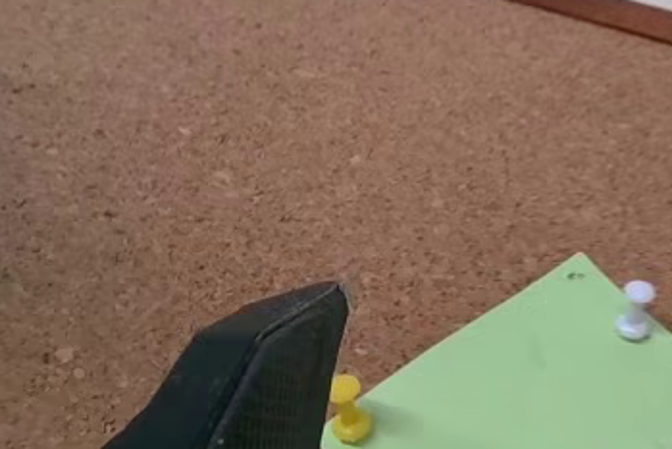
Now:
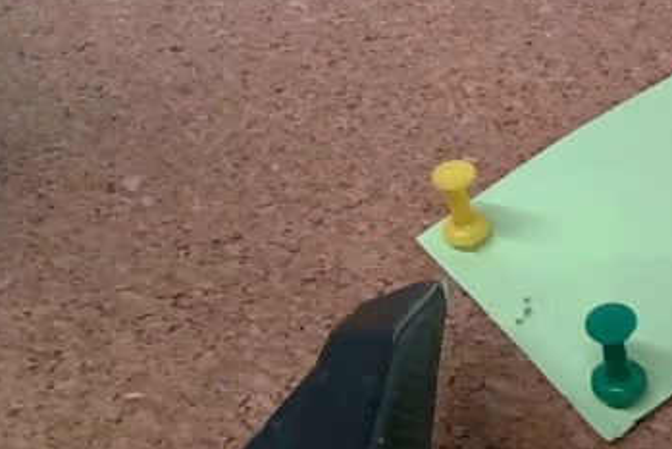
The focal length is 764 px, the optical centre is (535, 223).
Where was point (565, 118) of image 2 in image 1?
[442, 317]
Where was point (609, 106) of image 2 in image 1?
[479, 307]
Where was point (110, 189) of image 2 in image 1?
[45, 359]
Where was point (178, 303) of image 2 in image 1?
out of view
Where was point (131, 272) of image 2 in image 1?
[63, 445]
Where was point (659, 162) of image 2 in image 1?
[512, 366]
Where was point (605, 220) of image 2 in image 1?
[464, 418]
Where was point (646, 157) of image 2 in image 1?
[502, 360]
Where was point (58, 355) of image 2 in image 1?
out of view
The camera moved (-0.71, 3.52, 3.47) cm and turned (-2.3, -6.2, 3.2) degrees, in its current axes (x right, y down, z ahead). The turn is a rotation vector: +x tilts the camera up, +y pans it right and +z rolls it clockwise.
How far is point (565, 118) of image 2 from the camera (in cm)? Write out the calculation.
In image 1: (442, 317)
Lens distortion: small
Corrected for the turn = (442, 317) rotated by (2.3, 6.2, -3.2) degrees = (530, 288)
Parallax in y = 288 - 118 = 170 px
Pixels from centre = 288 - 223 = 65 px
Depth = (focal length * move down - pixels from centre * move ahead) / parallax = (764 * 3.52 - 65 * 3.47) / 170 = (2689.28 - 225.55) / 170 = 2463.73 / 170 = 14.5 cm
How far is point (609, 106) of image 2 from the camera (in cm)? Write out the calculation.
In image 1: (479, 307)
Lens distortion: small
Corrected for the turn = (479, 307) rotated by (2.3, 6.2, -3.2) degrees = (566, 277)
Parallax in y = 277 - 106 = 171 px
Pixels from centre = 277 - 223 = 54 px
Depth = (focal length * move down - pixels from centre * move ahead) / parallax = (764 * 3.52 - 54 * 3.47) / 171 = (2689.28 - 187.38) / 171 = 2501.9 / 171 = 14.6 cm
